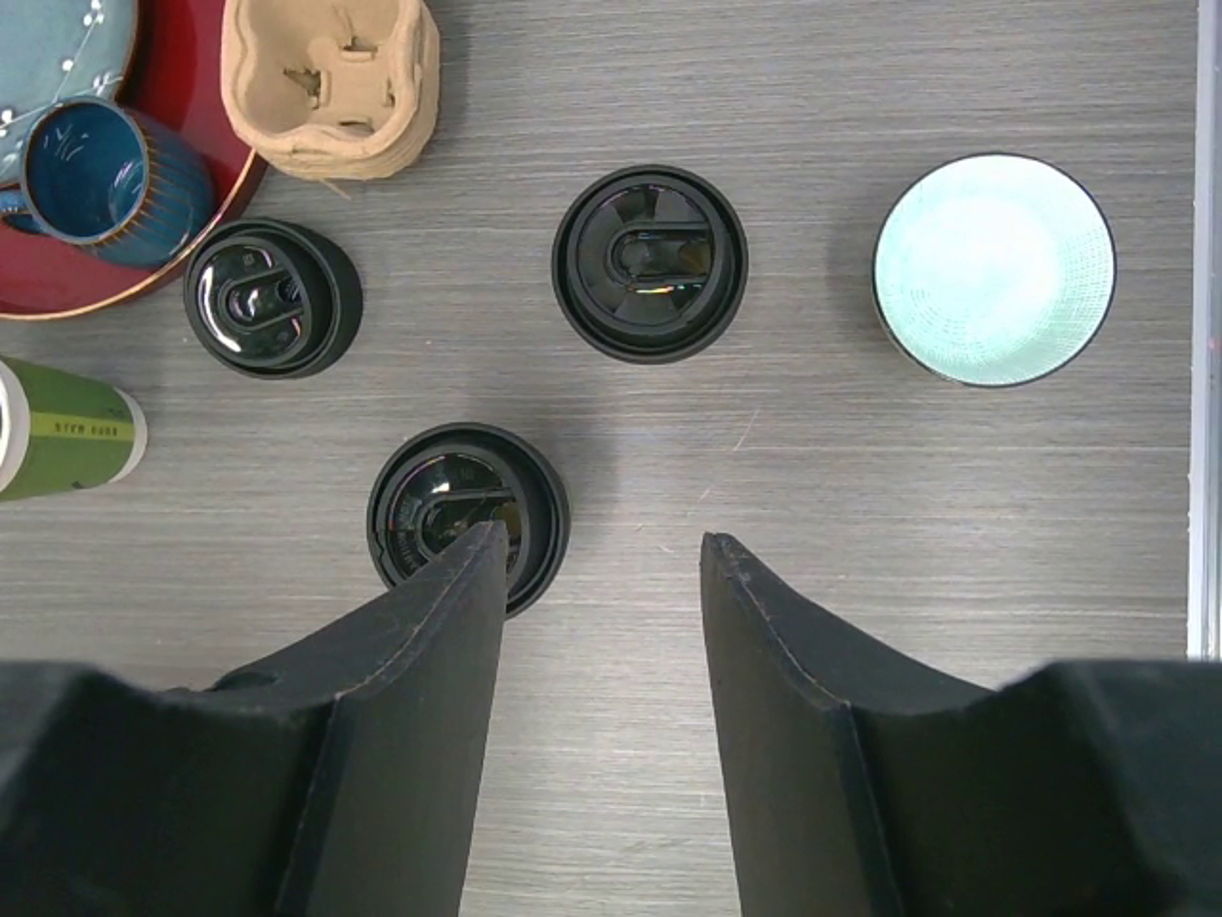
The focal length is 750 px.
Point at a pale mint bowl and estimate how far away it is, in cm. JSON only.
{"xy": [995, 256], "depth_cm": 38.9}
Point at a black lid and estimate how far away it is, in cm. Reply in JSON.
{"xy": [652, 247], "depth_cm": 32.6}
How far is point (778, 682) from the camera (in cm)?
8.0
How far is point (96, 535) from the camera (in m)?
0.46
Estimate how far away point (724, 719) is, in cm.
11.6
